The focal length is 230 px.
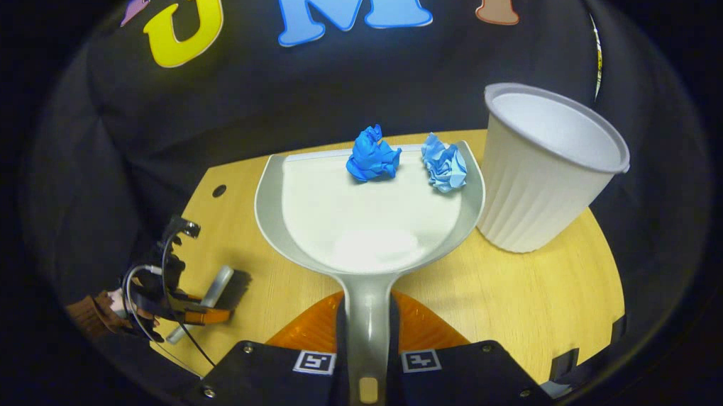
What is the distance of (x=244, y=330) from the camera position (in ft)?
0.970

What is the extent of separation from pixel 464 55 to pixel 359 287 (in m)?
0.631

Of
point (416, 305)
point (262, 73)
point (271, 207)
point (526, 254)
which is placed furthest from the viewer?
point (262, 73)

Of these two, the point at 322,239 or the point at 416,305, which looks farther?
the point at 322,239

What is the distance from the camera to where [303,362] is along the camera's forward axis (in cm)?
6.4

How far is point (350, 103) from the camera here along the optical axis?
1.814 ft

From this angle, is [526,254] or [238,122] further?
[238,122]

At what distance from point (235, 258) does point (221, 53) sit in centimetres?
58.6

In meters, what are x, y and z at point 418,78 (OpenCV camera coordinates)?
(0.146, -0.365, 0.490)

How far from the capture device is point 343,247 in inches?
6.47

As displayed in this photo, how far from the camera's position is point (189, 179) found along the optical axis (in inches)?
29.12

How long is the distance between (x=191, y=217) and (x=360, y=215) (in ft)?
1.919

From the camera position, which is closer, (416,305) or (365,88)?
(416,305)

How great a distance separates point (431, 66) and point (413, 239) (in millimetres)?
540

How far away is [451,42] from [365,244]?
23.08 inches

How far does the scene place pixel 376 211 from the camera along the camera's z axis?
6.96 inches

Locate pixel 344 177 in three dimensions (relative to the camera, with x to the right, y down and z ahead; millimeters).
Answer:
(-15, -25, 194)

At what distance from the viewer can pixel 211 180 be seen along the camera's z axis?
62.4 centimetres

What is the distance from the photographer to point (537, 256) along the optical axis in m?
0.294

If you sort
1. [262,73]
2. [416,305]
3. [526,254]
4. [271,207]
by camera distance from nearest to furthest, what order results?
1. [416,305]
2. [271,207]
3. [526,254]
4. [262,73]

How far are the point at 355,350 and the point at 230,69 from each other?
692 millimetres

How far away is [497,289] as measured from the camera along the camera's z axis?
0.916 feet

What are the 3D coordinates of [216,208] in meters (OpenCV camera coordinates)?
(-0.386, 0.021, 0.516)
